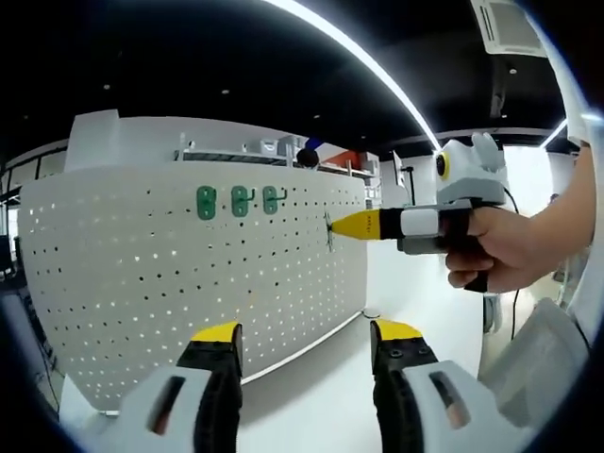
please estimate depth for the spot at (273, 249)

approximately 12 in

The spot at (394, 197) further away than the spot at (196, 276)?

yes

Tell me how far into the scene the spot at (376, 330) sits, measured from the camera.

approximately 4 in

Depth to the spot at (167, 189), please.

approximately 8 in

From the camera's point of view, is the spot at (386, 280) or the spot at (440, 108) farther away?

the spot at (440, 108)

